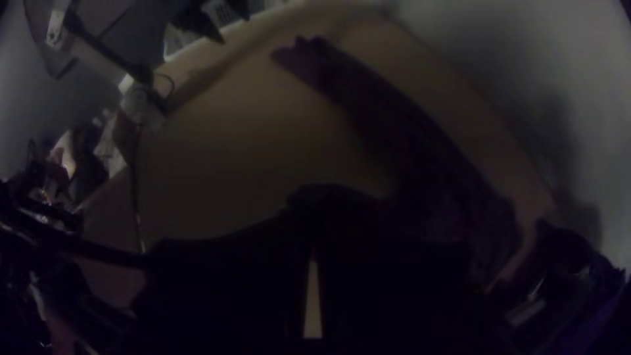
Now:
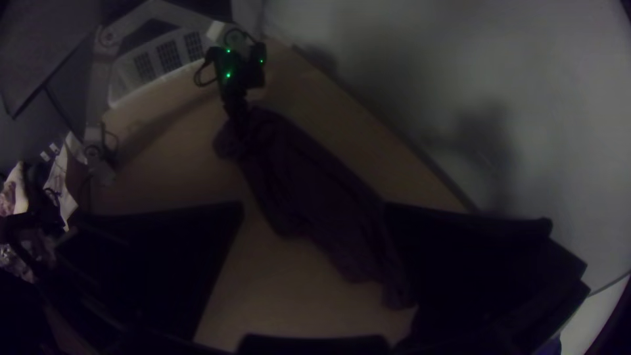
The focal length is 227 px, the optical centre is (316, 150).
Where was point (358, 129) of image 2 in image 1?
[437, 78]
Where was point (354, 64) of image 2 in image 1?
[427, 17]
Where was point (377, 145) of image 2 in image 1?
[457, 97]
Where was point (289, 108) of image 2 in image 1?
[361, 53]
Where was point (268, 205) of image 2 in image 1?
[337, 150]
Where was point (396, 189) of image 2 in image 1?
[478, 145]
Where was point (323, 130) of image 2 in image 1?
[400, 76]
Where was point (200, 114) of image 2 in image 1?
[263, 58]
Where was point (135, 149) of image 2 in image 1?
[189, 95]
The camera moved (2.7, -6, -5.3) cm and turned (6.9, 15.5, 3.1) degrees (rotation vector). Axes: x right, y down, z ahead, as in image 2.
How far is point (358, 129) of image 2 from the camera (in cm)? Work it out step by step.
Match in image 1: (437, 78)
Lens distortion: too large to triangulate
Depth ≈ 55.1 cm
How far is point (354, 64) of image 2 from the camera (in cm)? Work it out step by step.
Match in image 1: (427, 17)
Lens distortion: too large to triangulate
Depth ≈ 70.9 cm
